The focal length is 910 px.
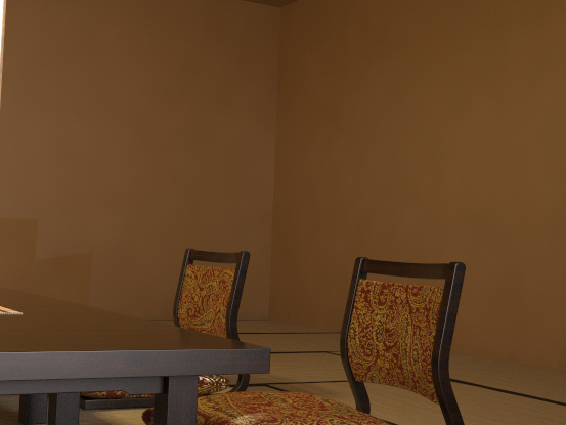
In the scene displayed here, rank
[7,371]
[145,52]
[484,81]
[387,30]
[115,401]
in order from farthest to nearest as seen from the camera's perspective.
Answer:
[145,52] → [387,30] → [484,81] → [115,401] → [7,371]

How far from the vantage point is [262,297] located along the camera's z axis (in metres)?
7.17

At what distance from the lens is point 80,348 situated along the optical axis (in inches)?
65.9

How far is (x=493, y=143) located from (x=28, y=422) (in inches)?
133

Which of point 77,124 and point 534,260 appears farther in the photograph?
point 77,124

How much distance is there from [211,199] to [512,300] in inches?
105

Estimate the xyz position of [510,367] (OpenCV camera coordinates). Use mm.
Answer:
(1175, 802, 4847)

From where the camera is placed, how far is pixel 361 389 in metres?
2.72

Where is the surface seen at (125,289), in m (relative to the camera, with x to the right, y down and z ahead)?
(-1.15, 0.56, 6.56)

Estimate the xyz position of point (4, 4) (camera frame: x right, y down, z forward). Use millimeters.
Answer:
(-73, -55, 233)

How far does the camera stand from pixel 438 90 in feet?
18.5

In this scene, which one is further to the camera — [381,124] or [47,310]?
[381,124]

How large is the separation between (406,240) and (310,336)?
2.91 ft

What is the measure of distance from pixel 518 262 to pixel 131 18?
3.32 metres

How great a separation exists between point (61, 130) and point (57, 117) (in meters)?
0.10

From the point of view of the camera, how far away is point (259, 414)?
2.20 m

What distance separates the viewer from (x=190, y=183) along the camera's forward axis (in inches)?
270

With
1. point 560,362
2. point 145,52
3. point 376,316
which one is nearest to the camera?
point 376,316

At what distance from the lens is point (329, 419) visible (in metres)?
2.20

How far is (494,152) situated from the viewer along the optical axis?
523 cm

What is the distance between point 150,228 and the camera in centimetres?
667

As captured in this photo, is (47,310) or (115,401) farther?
(115,401)

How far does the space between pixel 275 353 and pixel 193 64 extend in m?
2.81
